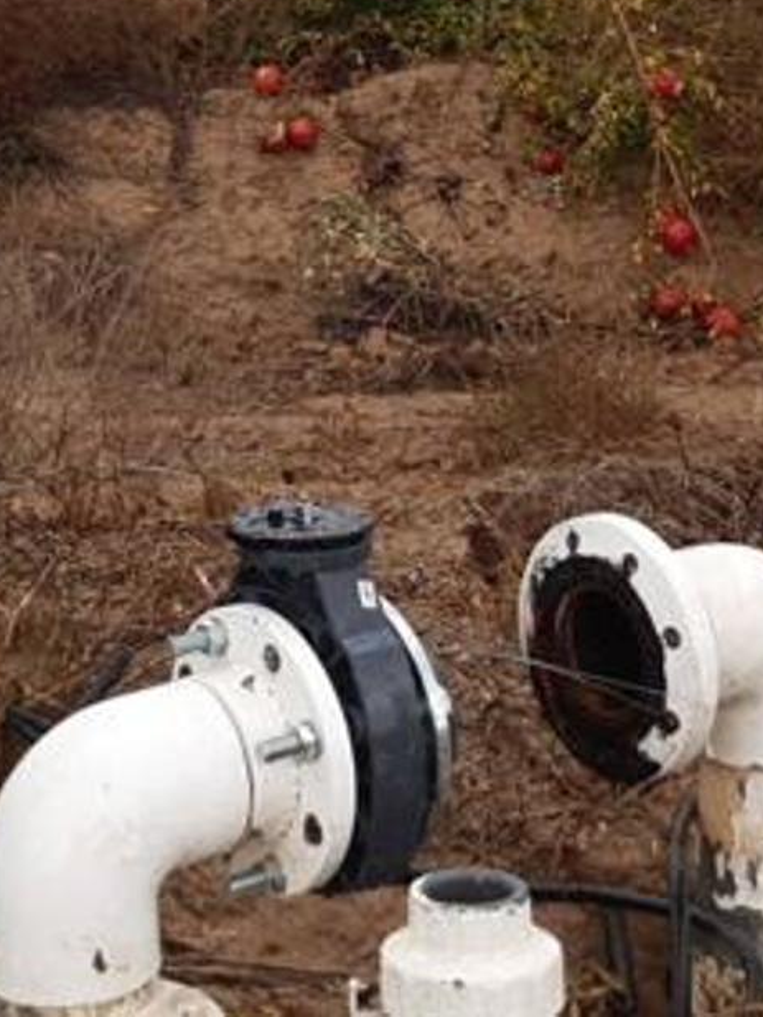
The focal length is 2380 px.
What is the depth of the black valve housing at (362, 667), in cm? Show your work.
Opposite edges: (281, 498), (404, 880)
Physical span ≈ 39.5 cm
Span in pixels = √((404 − 281)² + (880 − 498)²) = 401 px
Depth = focal length × physical span ÷ span in pixels = 2380 × 39.5 ÷ 401 = 234.4 cm
